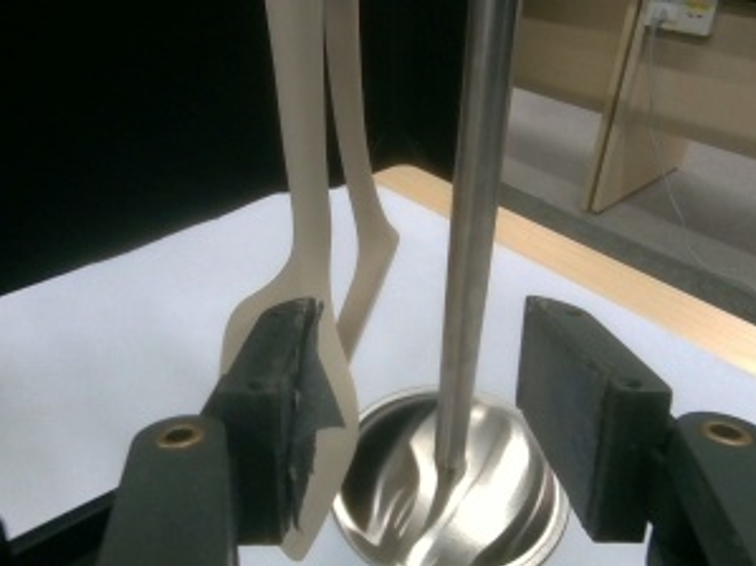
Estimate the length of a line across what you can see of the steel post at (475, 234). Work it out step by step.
Real size ≈ 1.8 cm
Endpoints: (450, 232), (493, 236)
Size in pixels = √((493 − 450)² + (236 − 232)²) = 43 px
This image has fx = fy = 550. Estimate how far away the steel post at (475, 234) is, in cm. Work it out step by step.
Depth = focal length × real size / size in pixels = 550 × 1.8 / 43 = 23.0 cm
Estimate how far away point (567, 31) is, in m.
1.663
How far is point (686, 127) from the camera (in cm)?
154.5
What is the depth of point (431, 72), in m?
1.491
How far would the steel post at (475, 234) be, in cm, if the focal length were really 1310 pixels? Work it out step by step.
Depth = focal length × real size / size in pixels = 1310 × 1.8 / 43 = 54.8 cm
